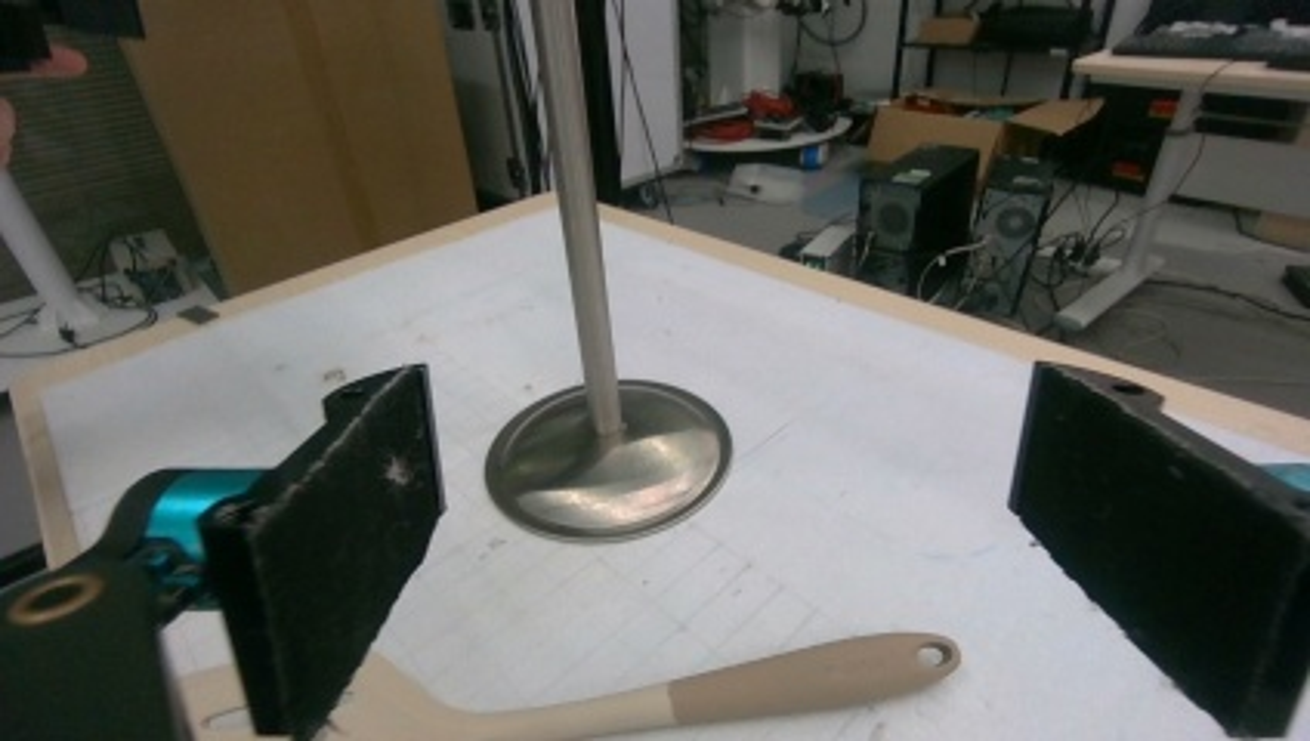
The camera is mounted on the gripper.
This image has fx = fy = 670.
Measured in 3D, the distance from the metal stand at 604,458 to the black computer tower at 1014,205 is 158.5 cm.
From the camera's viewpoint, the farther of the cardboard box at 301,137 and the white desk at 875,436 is the cardboard box.
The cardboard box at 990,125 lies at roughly 234.3 cm from the camera.
